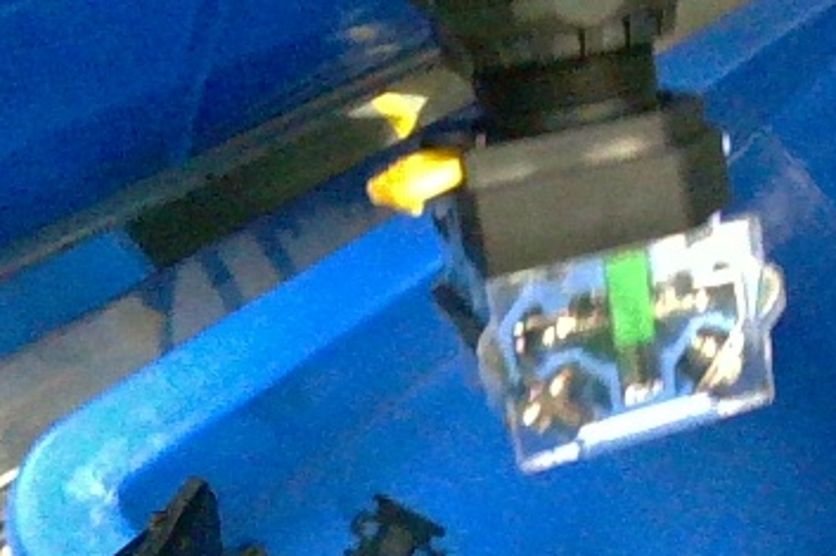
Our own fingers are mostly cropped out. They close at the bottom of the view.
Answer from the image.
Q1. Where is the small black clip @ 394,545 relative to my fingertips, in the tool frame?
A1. left: 58 mm; down: 182 mm; forward: 190 mm

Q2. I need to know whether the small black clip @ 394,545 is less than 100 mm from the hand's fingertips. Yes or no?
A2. no

